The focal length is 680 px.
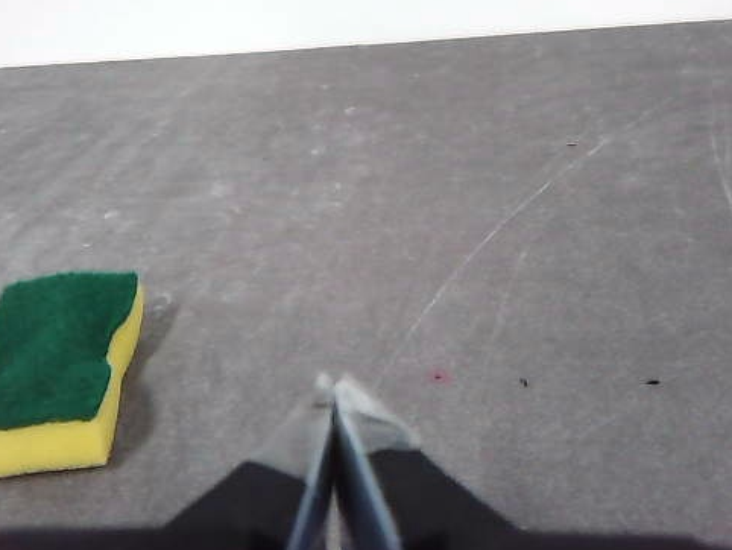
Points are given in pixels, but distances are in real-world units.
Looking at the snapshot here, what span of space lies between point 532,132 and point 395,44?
281 millimetres

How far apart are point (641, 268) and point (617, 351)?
0.231 feet

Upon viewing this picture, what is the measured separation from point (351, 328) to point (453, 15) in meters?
0.504

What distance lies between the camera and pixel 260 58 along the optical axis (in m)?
0.739

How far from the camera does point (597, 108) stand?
1.791 feet

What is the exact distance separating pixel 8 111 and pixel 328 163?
36.6 cm

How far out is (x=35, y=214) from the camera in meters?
0.469

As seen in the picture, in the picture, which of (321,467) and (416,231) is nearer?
(321,467)

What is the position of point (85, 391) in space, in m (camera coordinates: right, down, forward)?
(-0.111, 0.046, 0.268)

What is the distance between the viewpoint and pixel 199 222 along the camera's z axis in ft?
1.454

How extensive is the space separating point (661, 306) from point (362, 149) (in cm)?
25.6

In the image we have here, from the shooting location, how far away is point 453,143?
0.513 meters

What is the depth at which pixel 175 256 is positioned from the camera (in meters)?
0.410

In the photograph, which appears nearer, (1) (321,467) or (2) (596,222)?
(1) (321,467)

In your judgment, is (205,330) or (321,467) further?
(205,330)

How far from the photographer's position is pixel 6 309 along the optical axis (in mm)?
316

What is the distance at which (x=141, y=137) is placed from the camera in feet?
1.885

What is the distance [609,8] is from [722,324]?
50.1 cm

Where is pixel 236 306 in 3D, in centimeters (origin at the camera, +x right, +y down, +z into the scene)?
(-6.9, 1.7, 36.3)

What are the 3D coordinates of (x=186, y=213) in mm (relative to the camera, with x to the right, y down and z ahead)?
(-121, -41, 455)

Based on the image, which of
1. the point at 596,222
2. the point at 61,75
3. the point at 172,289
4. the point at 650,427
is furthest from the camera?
the point at 61,75

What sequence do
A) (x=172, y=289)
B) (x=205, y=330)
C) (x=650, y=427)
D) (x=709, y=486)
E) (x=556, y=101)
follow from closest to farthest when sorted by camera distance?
1. (x=709, y=486)
2. (x=650, y=427)
3. (x=205, y=330)
4. (x=172, y=289)
5. (x=556, y=101)

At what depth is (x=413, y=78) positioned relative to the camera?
2.110ft
